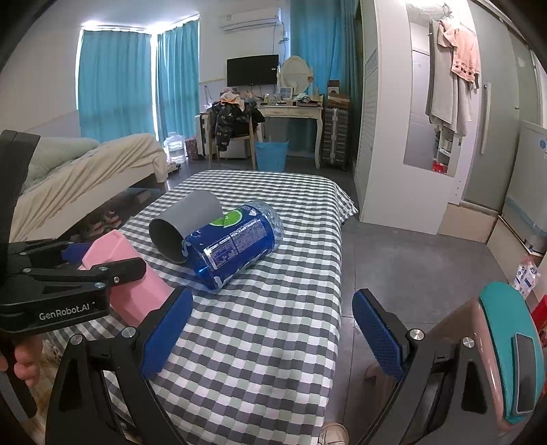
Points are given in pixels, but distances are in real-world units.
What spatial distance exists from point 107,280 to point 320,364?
182 millimetres

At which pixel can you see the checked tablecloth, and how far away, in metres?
(260, 335), 0.184 metres

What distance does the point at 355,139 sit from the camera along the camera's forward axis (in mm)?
2077

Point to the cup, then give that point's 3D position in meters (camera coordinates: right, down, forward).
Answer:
[132,284], at (-0.117, 0.045, 0.143)

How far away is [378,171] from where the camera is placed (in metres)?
1.124

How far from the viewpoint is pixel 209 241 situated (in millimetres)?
209

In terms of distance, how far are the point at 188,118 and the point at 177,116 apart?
0.261m

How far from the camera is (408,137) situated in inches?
38.03

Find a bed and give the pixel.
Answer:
(85, 178)

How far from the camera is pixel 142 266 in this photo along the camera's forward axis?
0.489 ft

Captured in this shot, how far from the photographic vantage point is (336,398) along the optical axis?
1.648 ft

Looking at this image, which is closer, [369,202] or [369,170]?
[369,170]

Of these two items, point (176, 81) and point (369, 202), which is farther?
point (176, 81)

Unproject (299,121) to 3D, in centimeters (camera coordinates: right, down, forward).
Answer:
(33.4, -138.2, 241.9)

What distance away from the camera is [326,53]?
1.891 meters

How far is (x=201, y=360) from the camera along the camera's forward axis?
0.526ft

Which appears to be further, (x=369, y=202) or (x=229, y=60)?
(x=229, y=60)

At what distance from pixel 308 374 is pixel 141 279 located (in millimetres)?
162

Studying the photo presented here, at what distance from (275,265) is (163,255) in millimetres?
161

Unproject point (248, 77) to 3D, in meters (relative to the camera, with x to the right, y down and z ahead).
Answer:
(-0.335, -2.052, 2.273)
